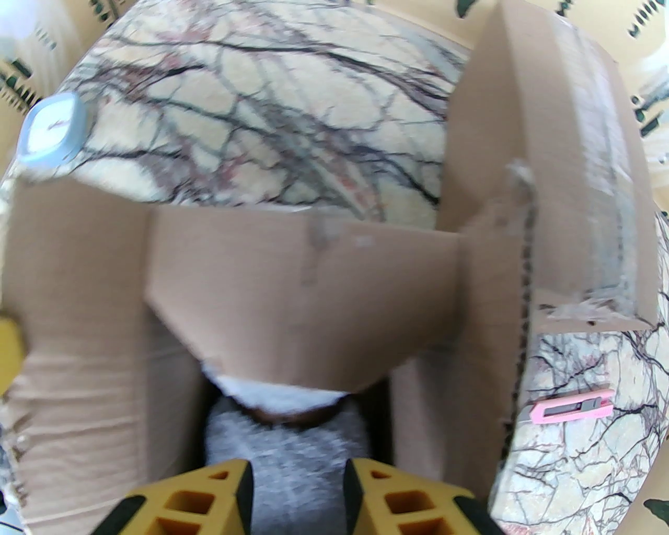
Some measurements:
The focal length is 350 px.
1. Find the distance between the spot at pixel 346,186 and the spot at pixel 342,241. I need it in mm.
roughly 193 millimeters
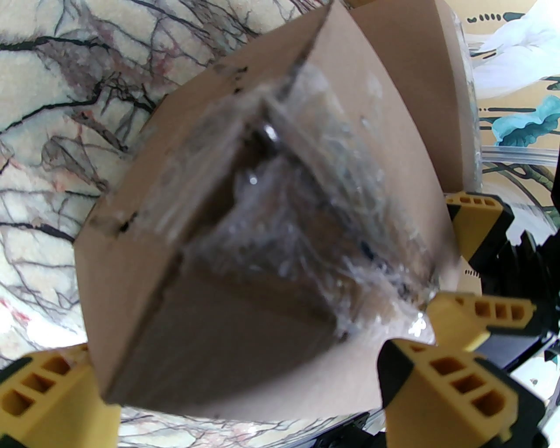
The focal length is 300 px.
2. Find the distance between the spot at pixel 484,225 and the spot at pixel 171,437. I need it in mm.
roughly 356 millimeters
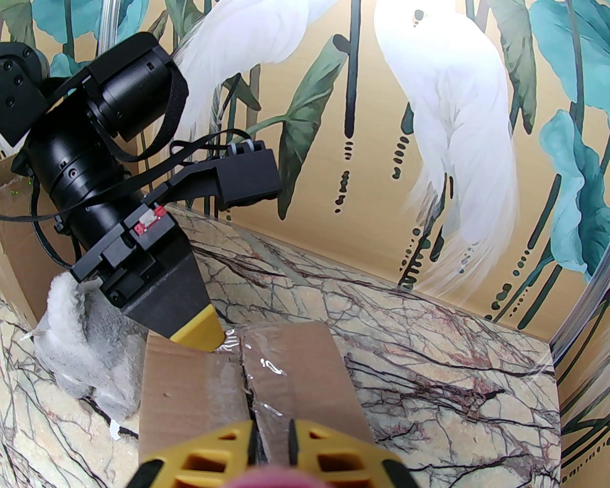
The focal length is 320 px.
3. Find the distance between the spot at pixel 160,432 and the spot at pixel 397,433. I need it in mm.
roughly 290 millimeters
